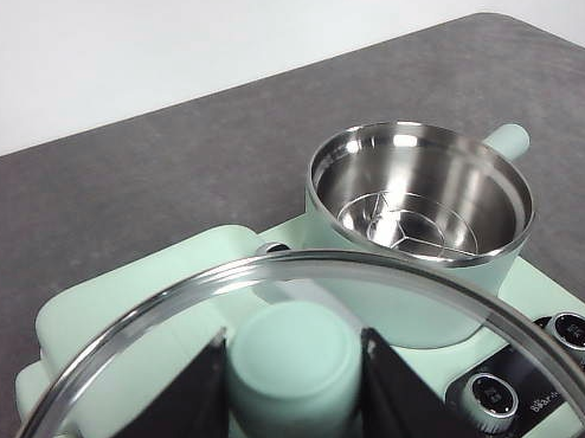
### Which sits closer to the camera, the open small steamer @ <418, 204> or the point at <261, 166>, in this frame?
open small steamer @ <418, 204>

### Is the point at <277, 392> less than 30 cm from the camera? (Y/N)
Y

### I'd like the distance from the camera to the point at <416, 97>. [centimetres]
75.6

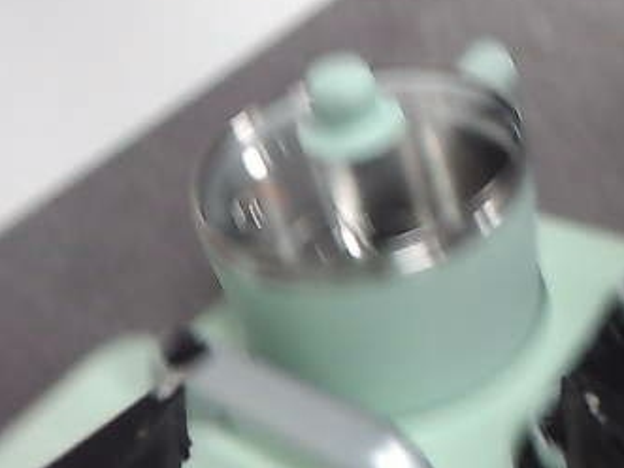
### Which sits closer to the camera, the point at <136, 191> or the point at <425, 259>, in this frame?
point at <425, 259>

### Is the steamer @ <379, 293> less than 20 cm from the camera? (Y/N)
N

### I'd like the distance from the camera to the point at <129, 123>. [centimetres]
80.4

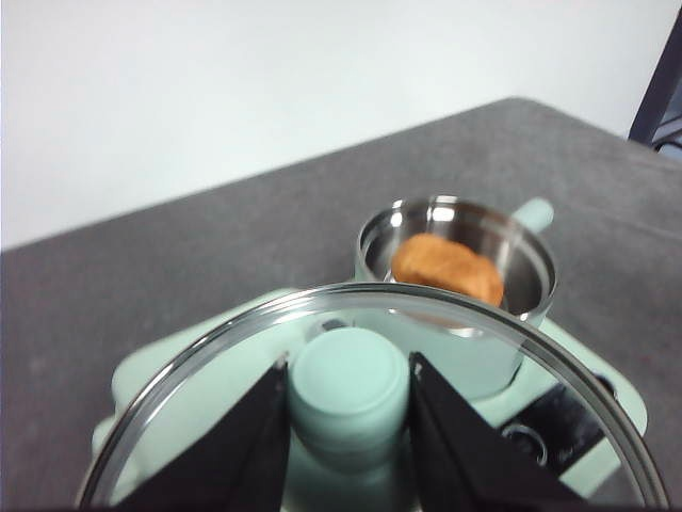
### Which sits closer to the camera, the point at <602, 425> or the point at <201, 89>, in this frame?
point at <602, 425>

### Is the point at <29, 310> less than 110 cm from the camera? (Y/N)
Y

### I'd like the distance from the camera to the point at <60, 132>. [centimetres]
55.0

